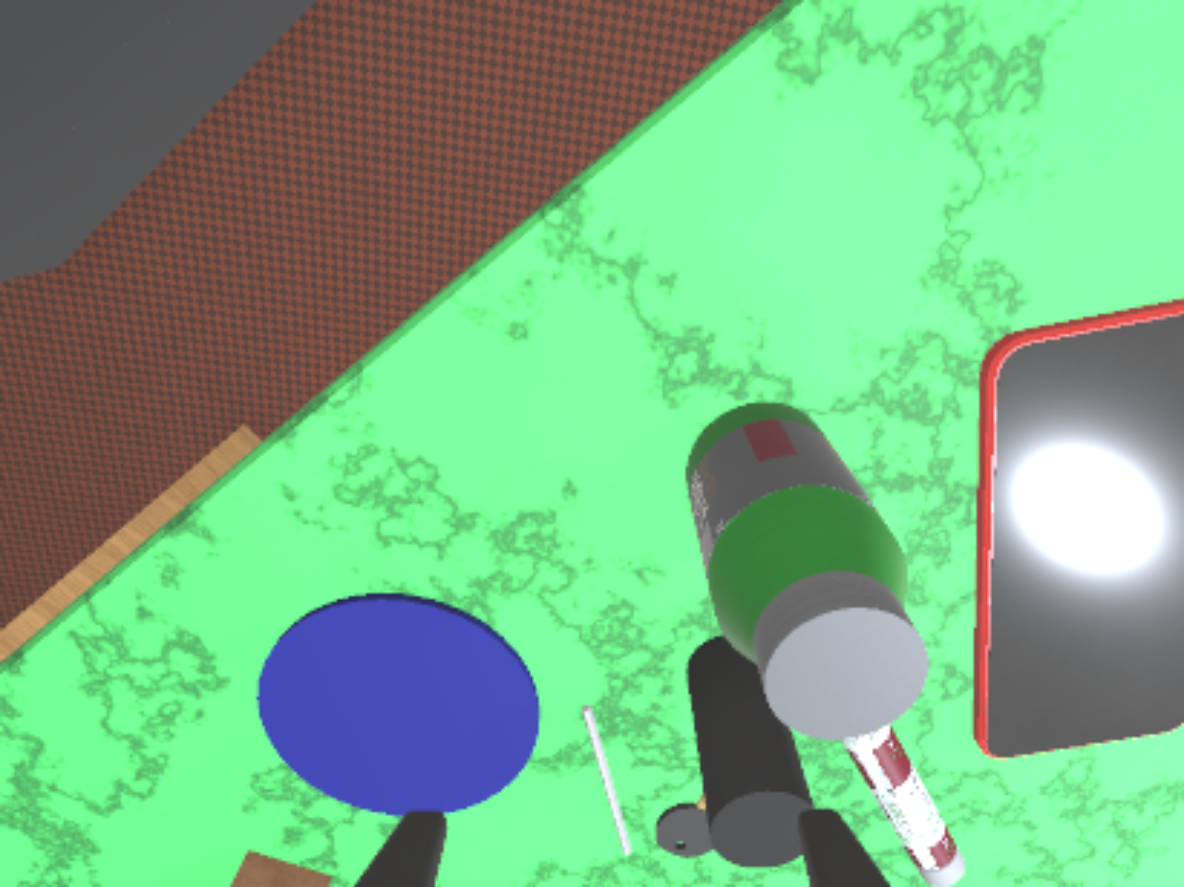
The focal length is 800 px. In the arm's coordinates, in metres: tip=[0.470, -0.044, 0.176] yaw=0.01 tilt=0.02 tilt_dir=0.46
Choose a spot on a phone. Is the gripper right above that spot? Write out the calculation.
Phone: pixel (1104, 516)
Where the gripper would land: (613, 451)
Gap right in the image ≈ 0.142 m
Gap up in the image ≈ -0.017 m
Image right, in the arm's axes = (cos(yaw), sin(yaw)) = (cos(0.01), sin(0.01)) = (1.000, 0.010)
Image up, in the arm's axes = (-sin(yaw), cos(yaw)) = (-0.010, 1.000)
Move = gap right × image right + gap up × image up = 0.142 × (1.000, 0.010) + (-0.017) × (-0.010, 1.000) = (0.142, -0.016) m
Goal = tip + move = (0.470, -0.044) + (0.142, -0.016) = (0.612, -0.060) m
Distance to move = √(0.142² + (-0.016)²) = 0.143 m
Lined up (within 0.02 m)? 0.143 ≥ 0.02, so no
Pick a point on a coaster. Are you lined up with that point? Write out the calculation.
Coaster: pixel (398, 704)
Where the gripper would land: (613, 451)
Gap right in the image ≈ -0.071 m
Gap up in the image ≈ -0.086 m
Image right, in the arm's axes = (cos(yaw), sin(yaw)) = (cos(0.01), sin(0.01)) = (1.000, 0.010)
Image up, in the arm's axes = (-sin(yaw), cos(yaw)) = (-0.010, 1.000)
Move = gap right × image right + gap up × image up = -0.071 × (1.000, 0.010) + (-0.086) × (-0.010, 1.000) = (-0.070, -0.087) m
Goal = tip + move = (0.470, -0.044) + (-0.070, -0.087) = (0.400, -0.131) m
Distance to move = √((-0.070)² + (-0.087)²) = 0.112 m
Lined up (within 0.02 m)? 0.112 ≥ 0.02, so no
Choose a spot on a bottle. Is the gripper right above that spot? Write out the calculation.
Bottle: pixel (805, 574)
Where the gripper would land: (613, 451)
Gap right in the image ≈ 0.035 m
Gap up in the image ≈ 0.007 m, ignoring height (the point only appears below the landing spot because of the viewpoint)
Image right, in the arm's axes = (cos(yaw), sin(yaw)) = (cos(0.01), sin(0.01)) = (1.000, 0.010)
Image up, in the arm's axes = (-sin(yaw), cos(yaw)) = (-0.010, 1.000)
Move = gap right × image right + gap up × image up = 0.035 × (1.000, 0.010) + 0.007 × (-0.010, 1.000) = (0.035, 0.007) m
Goal = tip + move = (0.470, -0.044) + (0.035, 0.007) = (0.505, -0.037) m
Distance to move = √(0.035² + 0.007²) = 0.036 m
Lined up (within 0.02 m)? 0.036 ≥ 0.02, so no
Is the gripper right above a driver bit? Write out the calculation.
Driver bit: pixel (606, 779)
Where the gripper would land: (613, 451)
Gap right in the image ≈ -0.003 m
Gap up in the image ≈ -0.122 m
Image right, in the arm's axes = (cos(yaw), sin(yaw)) = (cos(0.01), sin(0.01)) = (1.000, 0.010)
Image up, in the arm's axes = (-sin(yaw), cos(yaw)) = (-0.010, 1.000)
Move = gap right × image right + gap up × image up = -0.003 × (1.000, 0.010) + (-0.122) × (-0.010, 1.000) = (-0.002, -0.122) m
Goal = tip + move = (0.470, -0.044) + (-0.002, -0.122) = (0.468, -0.166) m
Distance to move = √((-0.002)² + (-0.122)²) = 0.122 m
Lined up (within 0.02 m)? 0.122 ≥ 0.02, so no
